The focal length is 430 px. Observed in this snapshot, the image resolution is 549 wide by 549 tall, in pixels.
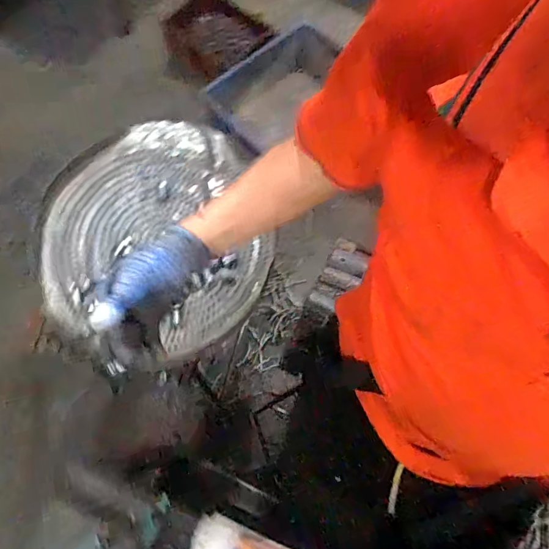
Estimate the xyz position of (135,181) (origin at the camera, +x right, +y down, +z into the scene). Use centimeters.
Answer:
(-23.5, -15.8, 73.2)

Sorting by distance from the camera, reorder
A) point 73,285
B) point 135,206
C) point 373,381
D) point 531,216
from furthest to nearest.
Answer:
point 135,206, point 73,285, point 373,381, point 531,216

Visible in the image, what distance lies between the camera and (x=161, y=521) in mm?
516

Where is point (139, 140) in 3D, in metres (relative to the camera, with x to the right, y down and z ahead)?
(-0.230, -0.227, 0.734)

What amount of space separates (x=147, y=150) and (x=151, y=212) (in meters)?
0.109

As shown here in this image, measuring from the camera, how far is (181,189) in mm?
733

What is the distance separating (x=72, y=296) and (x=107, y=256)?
80mm

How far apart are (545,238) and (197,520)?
503mm

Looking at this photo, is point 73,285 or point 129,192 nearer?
point 73,285

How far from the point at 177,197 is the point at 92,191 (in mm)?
143

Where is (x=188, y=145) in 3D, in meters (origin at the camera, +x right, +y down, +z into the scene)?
(-0.147, -0.220, 0.741)

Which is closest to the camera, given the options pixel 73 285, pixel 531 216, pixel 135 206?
pixel 531 216

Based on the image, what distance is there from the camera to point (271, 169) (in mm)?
447

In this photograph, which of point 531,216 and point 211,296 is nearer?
point 531,216

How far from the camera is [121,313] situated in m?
0.367

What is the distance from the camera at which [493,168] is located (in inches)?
8.67

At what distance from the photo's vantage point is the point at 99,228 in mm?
704

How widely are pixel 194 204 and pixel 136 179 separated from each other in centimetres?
11.0

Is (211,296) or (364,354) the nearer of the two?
(364,354)

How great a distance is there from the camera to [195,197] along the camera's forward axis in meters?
0.729

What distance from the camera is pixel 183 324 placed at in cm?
65.4

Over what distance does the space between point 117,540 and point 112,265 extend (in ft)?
1.220

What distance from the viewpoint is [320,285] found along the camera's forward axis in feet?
2.401
